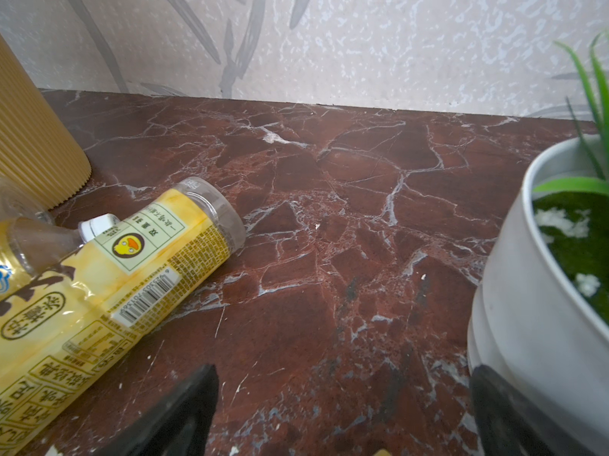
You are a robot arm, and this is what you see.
**From the wrist camera's view, which side of the cap near (96, 225) faces toward the gripper: right or left?**
Right.

**If the label near (66, 326) is the target, is a leftward correction in the camera view the wrong move?**
No.

**Pushing the cap near (96, 225) from its right side in the image, would it travel toward the edge or the middle of the photo?**
The edge.

